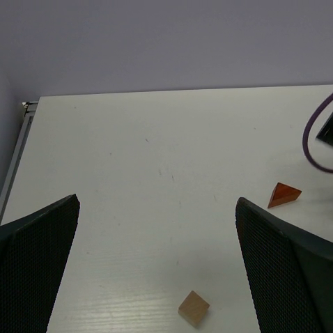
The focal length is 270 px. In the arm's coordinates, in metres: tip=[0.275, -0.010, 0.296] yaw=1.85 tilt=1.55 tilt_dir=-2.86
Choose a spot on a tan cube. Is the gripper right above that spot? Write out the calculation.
Tan cube: pixel (193, 308)
Where the gripper would land: (161, 312)
Offset right in the picture ~ 0.042 m
Offset up in the picture ~ 0.001 m
Picture right, in the arm's axes = (cos(yaw), sin(yaw)) = (cos(1.85), sin(1.85)) = (-0.276, 0.961)
Picture up, in the arm's axes = (-sin(yaw), cos(yaw)) = (-0.961, -0.276)
Move = offset right * picture right + offset up * picture up = 0.042 * (-0.276, 0.961) + 0.001 * (-0.961, -0.276) = (-0.013, 0.040) m
New position = tip + move = (0.275, -0.010) + (-0.013, 0.040) = (0.262, 0.030) m
Length of the move = sqrt((-0.013)**2 + 0.040**2) = 0.042 m
Lined up (within 0.02 m)? 0.042 >= 0.02, so no
